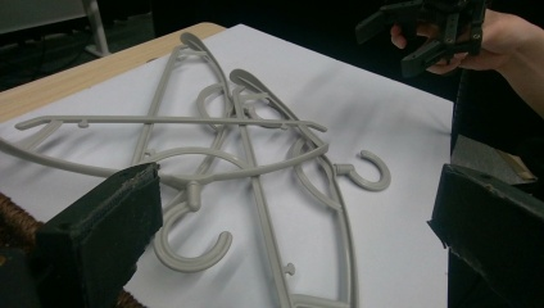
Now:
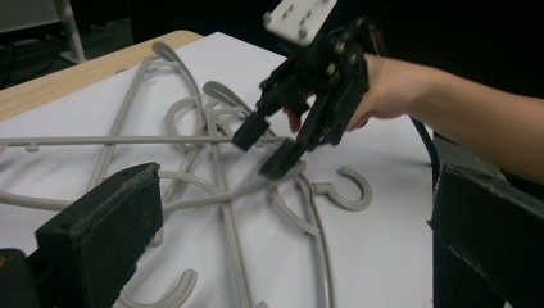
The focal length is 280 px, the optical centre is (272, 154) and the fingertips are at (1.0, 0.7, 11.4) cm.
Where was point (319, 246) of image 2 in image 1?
[341, 220]
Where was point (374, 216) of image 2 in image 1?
[393, 196]
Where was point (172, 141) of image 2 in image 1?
[203, 122]
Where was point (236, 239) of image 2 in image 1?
[265, 209]
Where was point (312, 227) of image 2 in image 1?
[334, 203]
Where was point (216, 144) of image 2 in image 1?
[243, 125]
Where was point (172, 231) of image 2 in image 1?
[209, 199]
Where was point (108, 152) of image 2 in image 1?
[148, 130]
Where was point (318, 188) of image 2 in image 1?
[340, 168]
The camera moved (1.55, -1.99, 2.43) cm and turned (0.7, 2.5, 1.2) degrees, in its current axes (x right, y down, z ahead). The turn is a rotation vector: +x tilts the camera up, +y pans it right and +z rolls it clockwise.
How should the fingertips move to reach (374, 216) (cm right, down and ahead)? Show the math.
Match in image 1: (393, 196)
Lens distortion: small
Without the rotation = (393, 196) rotated by (-0.7, -2.5, -1.2) degrees = (380, 196)
Disparity in y = 196 - 216 = -20 px
Pixels from centre = 196 - 154 = 42 px
Depth = (focal length × move down - pixels from centre × move ahead) / disparity = (280 × (-1.99) - 42 × 2.43) / (-20) = (-557.2 - 102.06) / (-20) = -659.26 / (-20) = 33.0 cm
Right of the camera = (x - centre x) × depth / focal length = (374 - 272) × 33.0 / 280 = 12.0 cm
Down from the camera = (y - centre y) × depth / focal length = (216 - 154) × 33.0 / 280 = 7.3 cm
From the fingertips = (right, down, depth) - fingertips = (12.0, 7.3, 33.0) - (1.0, 0.7, 11.4) = (11.0, 6.6, 21.6) cm
Between the fingers? no
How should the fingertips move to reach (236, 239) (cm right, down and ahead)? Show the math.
Match in image 1: (265, 209)
Lens distortion: small
Without the rotation = (265, 209) rotated by (-0.7, -2.5, -1.2) degrees = (254, 213)
Disparity in y = 213 - 239 = -26 px
Pixels from centre = 213 - 154 = 59 px
Depth = (focal length × move down - pixels from centre × move ahead) / disparity = (280 × (-1.99) - 59 × 2.43) / (-26) = (-557.2 - 143.37) / (-26) = -700.57 / (-26) = 26.9 cm
Right of the camera = (x - centre x) × depth / focal length = (236 - 272) × 26.9 / 280 = -3.5 cm
Down from the camera = (y - centre y) × depth / focal length = (239 - 154) × 26.9 / 280 = 8.2 cm
From the fingertips = (right, down, depth) - fingertips = (-3.5, 8.2, 26.9) - (1.0, 0.7, 11.4) = (-4.5, 7.5, 15.5) cm
Between the fingers? no
